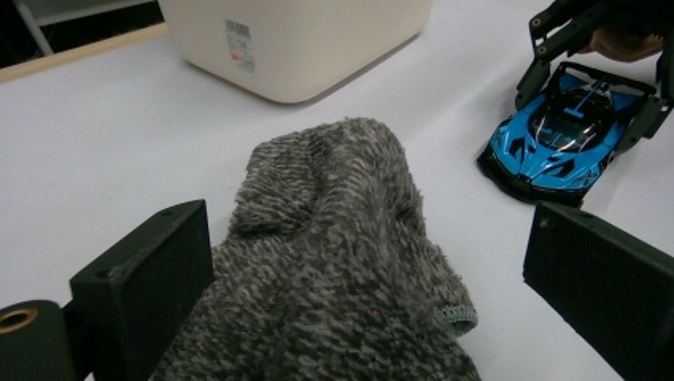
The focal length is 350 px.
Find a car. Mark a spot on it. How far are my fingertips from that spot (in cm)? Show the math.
Where the fingertips would meet: at (366, 213), depth ≈ 11.4 cm
Car: at (546, 156), depth ≈ 21.6 cm
Forward = object depth − fingertip depth = 21.6 − 11.4 = 10.2 cm
Right of the fingertips ≈ 12.2 cm
Down from the fingertips ≈ -2.9 cm
Distance = √(forward² + right² + down²) = √(10.2² + 12.2² + (-2.9)²) = 16.2 cm
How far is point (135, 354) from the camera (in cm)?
6.1
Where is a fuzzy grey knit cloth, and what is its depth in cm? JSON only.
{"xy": [336, 300], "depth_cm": 9.3}
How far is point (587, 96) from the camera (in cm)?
24.1
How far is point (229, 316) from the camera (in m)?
0.12
